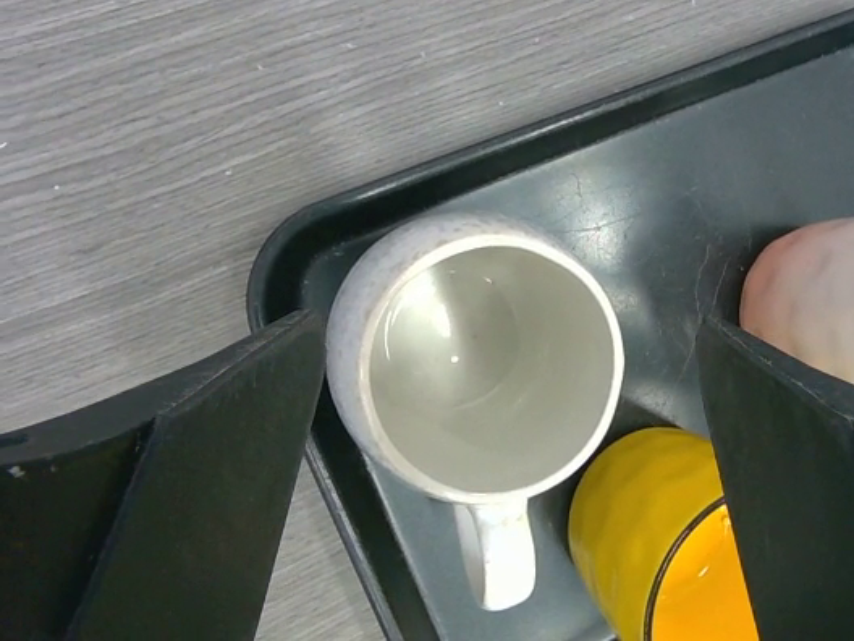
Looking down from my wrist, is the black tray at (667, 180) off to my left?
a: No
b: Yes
a

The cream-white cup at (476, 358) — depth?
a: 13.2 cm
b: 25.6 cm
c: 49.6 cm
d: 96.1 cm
b

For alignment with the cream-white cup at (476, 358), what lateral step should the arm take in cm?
1.5 cm to the left

